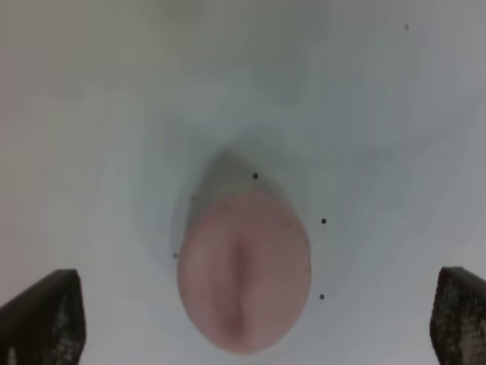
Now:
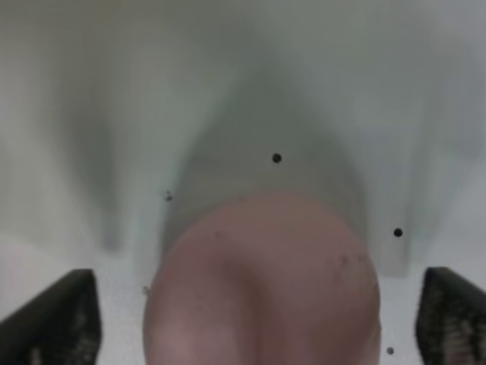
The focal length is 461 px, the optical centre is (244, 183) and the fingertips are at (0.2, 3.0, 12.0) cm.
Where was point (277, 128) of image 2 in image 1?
[256, 158]
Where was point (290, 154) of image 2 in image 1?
[263, 174]
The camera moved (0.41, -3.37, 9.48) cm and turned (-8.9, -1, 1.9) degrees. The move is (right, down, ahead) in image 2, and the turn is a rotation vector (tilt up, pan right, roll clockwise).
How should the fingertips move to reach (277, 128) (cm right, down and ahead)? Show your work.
Match in image 1: (256, 158)
Lens distortion: small
Corrected for the turn = (256, 158) rotated by (8.9, 1, -1.9) degrees = (262, 84)
Shift in y = 84 − 128 = -44 px
Pixels from centre = 84 − 183 = -99 px
Depth = (focal length × move down − pixels from centre × move ahead) ÷ shift = (461 × (-3.37) − (-99) × 9.48) ÷ (-44) = (-1553.57 − (-938.52)) ÷ (-44) = -615.05 ÷ (-44) = 14.0 cm
Right of the camera = (x − centre x) × depth ÷ focal length = (277 − 244) × 14.0 ÷ 461 = 1.0 cm
Down from the camera = (y − centre y) × depth ÷ focal length = (128 − 183) × 14.0 ÷ 461 = -1.7 cm
From the fingertips = (right, down, depth) − fingertips = (1.0, -1.7, 14.0) − (0.2, 3.0, 12.0) = (0.8, -4.7, 2.0) cm
Between the fingers? no
